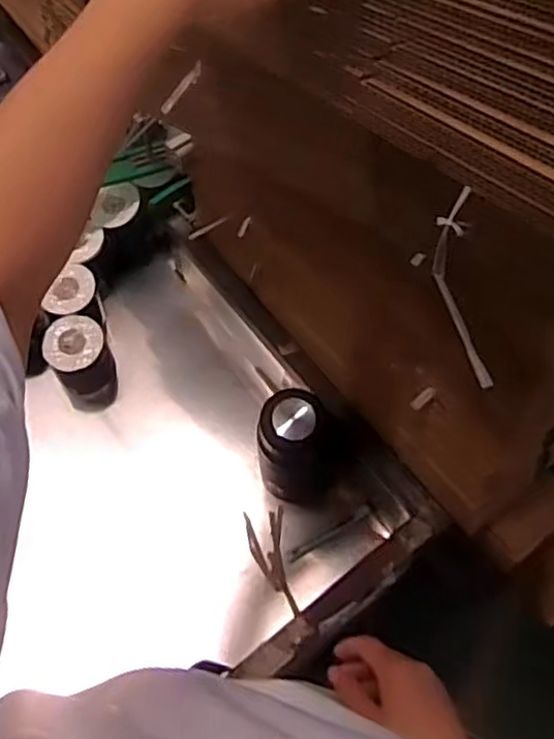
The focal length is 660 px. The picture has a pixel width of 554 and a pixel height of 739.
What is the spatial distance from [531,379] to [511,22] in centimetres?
38.6

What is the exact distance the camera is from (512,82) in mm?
367

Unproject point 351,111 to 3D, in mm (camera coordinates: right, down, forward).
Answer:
(55, -188, 453)

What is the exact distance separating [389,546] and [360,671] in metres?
0.249

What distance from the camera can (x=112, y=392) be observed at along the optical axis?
3.554 ft

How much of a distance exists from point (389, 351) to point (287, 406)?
15.8 centimetres

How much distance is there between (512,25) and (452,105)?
0.210 feet

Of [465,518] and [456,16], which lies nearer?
[456,16]

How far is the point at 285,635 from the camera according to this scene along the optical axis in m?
0.806

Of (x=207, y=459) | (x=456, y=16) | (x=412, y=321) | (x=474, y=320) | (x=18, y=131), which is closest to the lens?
(x=18, y=131)

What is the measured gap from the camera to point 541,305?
2.035ft

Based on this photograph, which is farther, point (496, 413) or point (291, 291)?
point (291, 291)

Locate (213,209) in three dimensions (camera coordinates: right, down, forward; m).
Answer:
(-0.095, -0.241, 0.941)

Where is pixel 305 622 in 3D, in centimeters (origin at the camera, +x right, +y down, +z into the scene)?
(2.7, 26.9, 81.5)

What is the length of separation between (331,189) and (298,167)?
0.057 meters

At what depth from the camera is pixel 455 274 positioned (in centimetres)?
63.6

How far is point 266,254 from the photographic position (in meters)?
0.895

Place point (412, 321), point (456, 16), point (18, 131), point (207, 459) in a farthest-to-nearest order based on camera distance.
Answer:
point (207, 459) > point (412, 321) > point (456, 16) > point (18, 131)

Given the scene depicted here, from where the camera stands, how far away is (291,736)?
37.3 cm

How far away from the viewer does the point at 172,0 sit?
0.335 metres

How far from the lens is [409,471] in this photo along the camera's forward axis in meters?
0.874

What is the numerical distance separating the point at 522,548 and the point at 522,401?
27.7cm

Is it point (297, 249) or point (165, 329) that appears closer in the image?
point (297, 249)
